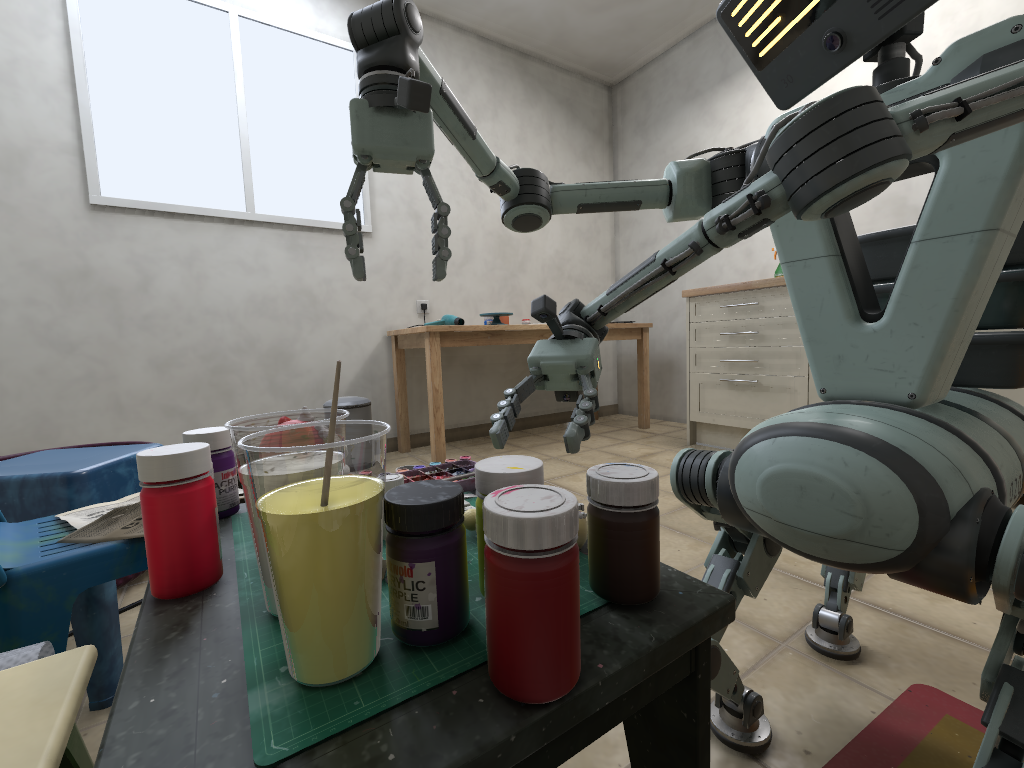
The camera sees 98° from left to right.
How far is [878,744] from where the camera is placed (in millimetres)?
697

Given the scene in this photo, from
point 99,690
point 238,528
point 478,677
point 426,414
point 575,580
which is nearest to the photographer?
point 575,580

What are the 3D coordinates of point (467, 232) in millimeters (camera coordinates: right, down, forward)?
(-300, -1020, 3025)

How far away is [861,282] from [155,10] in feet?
9.933

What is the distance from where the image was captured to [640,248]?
3.566 m

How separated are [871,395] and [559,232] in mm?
3101

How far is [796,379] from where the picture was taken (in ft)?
7.033

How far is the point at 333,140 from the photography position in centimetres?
252.5

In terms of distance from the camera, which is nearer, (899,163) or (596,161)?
(899,163)

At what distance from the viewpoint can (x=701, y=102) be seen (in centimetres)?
304.1

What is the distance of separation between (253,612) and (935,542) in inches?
25.50

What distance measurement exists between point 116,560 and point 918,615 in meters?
1.544

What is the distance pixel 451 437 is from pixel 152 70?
240.1 centimetres

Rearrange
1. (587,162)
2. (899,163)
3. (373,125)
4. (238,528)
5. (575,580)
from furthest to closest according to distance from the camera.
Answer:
(587,162)
(238,528)
(373,125)
(899,163)
(575,580)

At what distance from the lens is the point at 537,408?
342.9 cm

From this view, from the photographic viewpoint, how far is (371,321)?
2.705 metres

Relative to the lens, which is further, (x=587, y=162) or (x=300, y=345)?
(x=587, y=162)

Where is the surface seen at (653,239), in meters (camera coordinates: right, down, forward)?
(1.088, -1.111, 3.456)

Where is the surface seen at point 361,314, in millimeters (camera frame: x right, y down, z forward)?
(-894, -413, 2670)

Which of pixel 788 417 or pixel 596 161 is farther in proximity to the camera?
pixel 596 161

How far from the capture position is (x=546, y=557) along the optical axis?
0.271 metres

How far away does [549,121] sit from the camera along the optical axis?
3349 millimetres

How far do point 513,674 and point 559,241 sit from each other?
3.449 metres
